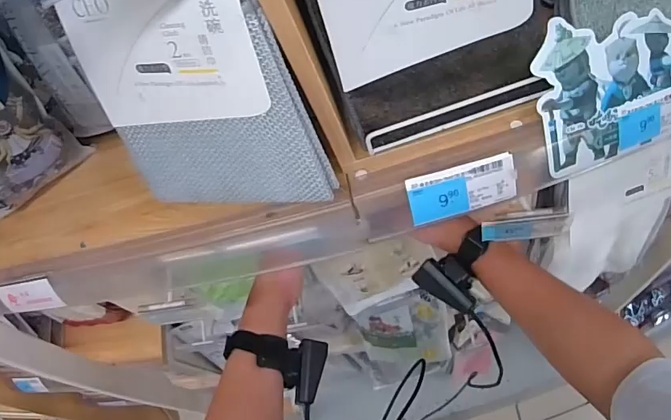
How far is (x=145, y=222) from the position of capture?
0.401 m

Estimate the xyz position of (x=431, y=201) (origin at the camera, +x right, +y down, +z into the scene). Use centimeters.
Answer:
(7.1, -0.5, 36.0)

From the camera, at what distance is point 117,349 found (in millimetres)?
745

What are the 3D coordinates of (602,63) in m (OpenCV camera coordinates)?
(0.199, -0.099, 0.313)

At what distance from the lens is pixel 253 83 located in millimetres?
264

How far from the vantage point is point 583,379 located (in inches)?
15.61

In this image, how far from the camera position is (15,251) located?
16.78 inches

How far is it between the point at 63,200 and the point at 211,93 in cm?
26.3

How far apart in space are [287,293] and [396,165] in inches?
8.09

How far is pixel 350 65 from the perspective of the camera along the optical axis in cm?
31.0

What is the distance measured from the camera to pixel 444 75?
32.8 cm

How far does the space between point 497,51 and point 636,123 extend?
0.452ft

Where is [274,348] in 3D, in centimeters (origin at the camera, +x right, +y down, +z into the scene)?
(-5.8, 14.0, 47.9)

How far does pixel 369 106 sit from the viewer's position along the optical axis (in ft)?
1.106

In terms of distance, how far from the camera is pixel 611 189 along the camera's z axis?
0.487 meters
